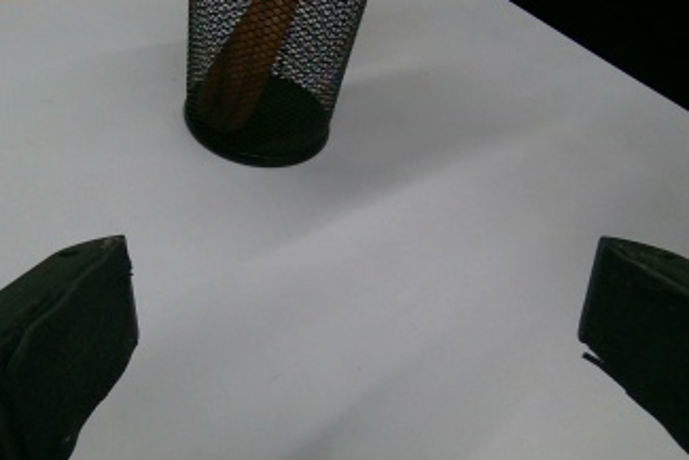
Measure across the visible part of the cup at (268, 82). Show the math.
Physical size ≈ 7.6 cm
Endpoints: (187, 82), (340, 82)
Size in the image = 340 - 187 = 153 px
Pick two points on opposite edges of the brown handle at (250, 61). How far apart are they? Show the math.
Physical size ≈ 2.4 cm
Endpoints: (220, 49), (269, 69)
Size in the image = √((269 - 220)² + (69 - 49)²) = 53 px
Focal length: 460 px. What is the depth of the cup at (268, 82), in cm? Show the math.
Distance = focal length · physical size / size in the image = 460 · 7.6 / 153 = 22.8 cm
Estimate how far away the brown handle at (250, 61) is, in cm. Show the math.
Distance = focal length · physical size / size in the image = 460 · 2.4 / 53 = 20.8 cm
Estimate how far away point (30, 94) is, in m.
0.238
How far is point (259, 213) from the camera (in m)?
0.223
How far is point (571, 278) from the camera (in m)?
0.245
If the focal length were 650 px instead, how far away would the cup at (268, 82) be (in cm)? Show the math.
Distance = focal length · physical size / size in the image = 650 · 7.6 / 153 = 32.3 cm
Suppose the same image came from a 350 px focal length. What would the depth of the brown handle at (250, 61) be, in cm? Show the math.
Distance = focal length · physical size / size in the image = 350 · 2.4 / 53 = 15.8 cm
